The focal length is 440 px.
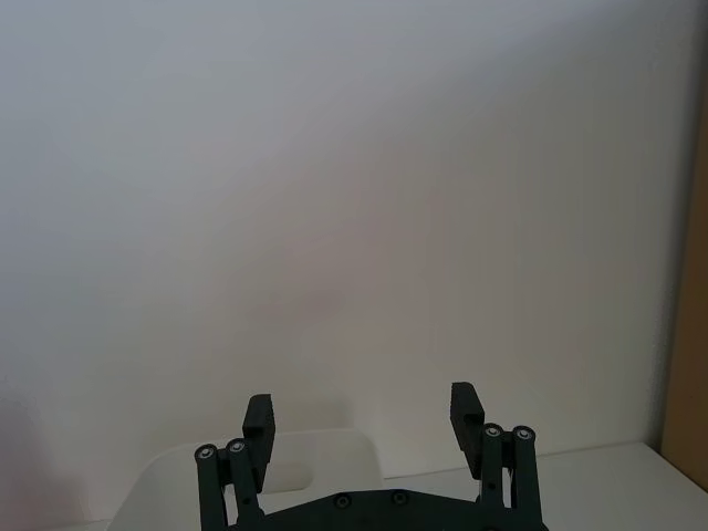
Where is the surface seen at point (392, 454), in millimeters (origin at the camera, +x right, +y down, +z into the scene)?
(45, 208, 480)

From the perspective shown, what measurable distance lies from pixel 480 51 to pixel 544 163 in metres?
0.120

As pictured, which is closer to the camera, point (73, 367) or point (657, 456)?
point (73, 367)

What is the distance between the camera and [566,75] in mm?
396

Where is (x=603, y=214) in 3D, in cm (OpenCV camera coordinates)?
(25.1, -5.2, 43.1)

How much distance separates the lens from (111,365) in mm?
425

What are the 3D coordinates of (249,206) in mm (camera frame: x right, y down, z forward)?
(-94, -55, 402)

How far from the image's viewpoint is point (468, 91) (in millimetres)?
393

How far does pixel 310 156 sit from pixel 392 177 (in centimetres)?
7.8

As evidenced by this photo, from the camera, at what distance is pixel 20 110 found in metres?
0.366

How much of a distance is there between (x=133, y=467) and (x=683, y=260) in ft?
2.016

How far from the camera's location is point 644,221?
43.6 centimetres

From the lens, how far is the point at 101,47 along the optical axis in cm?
36.0

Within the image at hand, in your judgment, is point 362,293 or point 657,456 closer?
point 362,293

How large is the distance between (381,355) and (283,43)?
0.307 metres

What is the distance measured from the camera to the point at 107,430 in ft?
1.445

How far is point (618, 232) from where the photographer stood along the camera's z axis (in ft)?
1.434

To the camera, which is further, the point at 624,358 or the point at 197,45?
the point at 624,358

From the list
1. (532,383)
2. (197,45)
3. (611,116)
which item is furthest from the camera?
(532,383)

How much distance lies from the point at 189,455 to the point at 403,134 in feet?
1.135

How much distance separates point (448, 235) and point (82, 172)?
1.112 feet

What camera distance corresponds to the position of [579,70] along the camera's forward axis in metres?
0.396

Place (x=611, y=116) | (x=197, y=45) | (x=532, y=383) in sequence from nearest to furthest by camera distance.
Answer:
(x=197, y=45) → (x=611, y=116) → (x=532, y=383)
